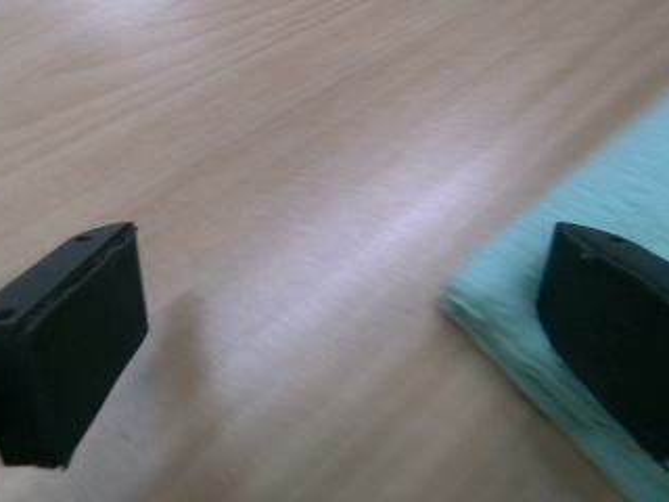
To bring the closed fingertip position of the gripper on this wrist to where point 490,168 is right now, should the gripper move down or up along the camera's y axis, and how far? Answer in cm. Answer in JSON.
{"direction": "up", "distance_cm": 1.9}

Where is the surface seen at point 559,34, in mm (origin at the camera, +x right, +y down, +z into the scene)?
(73, -71, 151)

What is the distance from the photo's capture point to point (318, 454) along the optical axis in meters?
0.10

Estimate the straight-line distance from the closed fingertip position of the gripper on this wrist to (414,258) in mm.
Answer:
25

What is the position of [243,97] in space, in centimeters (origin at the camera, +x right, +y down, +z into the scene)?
(-2.8, -4.7, 13.7)

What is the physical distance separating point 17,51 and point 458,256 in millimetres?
152

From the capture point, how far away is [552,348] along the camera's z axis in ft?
0.31

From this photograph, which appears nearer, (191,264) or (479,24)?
(191,264)

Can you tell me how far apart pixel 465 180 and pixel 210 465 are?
97 mm

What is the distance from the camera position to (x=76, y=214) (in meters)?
0.12

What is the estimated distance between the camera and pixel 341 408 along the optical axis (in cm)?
10.4

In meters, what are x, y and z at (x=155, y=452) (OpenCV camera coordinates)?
(-0.040, 0.045, 0.099)

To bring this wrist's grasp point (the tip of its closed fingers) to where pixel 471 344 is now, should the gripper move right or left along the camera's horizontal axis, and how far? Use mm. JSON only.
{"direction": "right", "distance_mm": 33}

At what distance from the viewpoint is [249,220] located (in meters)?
0.12

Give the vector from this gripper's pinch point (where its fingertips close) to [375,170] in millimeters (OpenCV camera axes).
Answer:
(12, -18, 21)

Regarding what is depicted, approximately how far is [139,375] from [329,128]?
0.08 meters

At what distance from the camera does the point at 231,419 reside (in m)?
0.10

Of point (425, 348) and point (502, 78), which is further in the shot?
point (502, 78)

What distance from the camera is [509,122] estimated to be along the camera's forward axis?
5.39 inches

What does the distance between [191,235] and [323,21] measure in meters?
0.09

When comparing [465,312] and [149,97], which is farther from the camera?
[149,97]

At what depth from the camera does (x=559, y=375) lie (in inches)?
3.81

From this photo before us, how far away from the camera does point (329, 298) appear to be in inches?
4.49

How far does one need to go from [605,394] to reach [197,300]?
8.8cm

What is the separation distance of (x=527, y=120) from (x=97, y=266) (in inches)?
4.84
